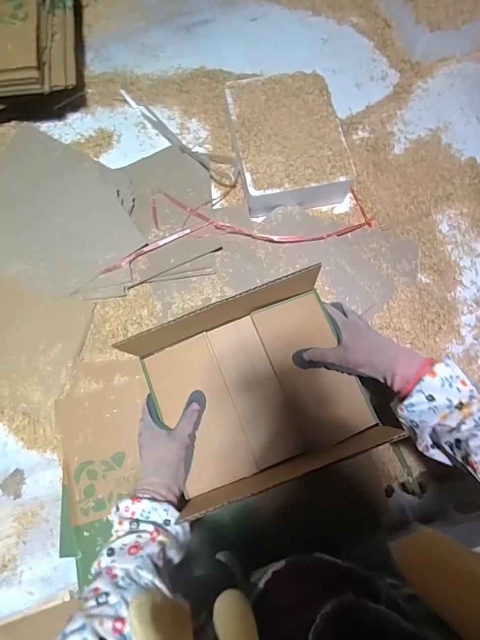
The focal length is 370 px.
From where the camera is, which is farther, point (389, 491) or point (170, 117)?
point (170, 117)

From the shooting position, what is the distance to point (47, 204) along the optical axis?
657 millimetres

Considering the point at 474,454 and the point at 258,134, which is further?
the point at 258,134

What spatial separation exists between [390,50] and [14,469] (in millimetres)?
1044

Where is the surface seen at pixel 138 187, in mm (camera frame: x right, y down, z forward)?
(-182, -238, 666)

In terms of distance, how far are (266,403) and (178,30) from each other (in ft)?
2.645

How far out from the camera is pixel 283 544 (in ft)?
1.699

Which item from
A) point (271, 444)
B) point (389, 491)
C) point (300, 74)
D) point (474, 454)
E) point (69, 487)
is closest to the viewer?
point (474, 454)

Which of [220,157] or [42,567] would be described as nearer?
[42,567]

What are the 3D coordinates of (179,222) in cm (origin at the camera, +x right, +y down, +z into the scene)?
(-10.5, -16.9, 64.4)

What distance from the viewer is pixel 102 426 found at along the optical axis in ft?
1.781

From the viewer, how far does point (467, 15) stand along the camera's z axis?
714mm

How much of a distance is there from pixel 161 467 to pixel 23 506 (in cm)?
28.3

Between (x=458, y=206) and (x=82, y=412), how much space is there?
2.429 ft

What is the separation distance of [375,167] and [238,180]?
0.261 metres

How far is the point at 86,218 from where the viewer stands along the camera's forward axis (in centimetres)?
65.1

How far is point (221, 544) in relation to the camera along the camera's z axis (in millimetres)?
496

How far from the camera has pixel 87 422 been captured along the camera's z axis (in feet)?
1.785

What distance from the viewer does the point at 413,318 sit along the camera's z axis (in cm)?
61.9

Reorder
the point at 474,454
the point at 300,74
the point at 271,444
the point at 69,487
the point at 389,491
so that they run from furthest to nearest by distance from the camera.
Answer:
the point at 300,74 → the point at 389,491 → the point at 69,487 → the point at 271,444 → the point at 474,454

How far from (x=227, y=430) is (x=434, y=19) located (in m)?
0.840

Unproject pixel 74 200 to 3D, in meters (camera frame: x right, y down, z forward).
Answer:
(-0.295, -0.213, 0.663)

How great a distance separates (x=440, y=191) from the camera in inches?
27.11
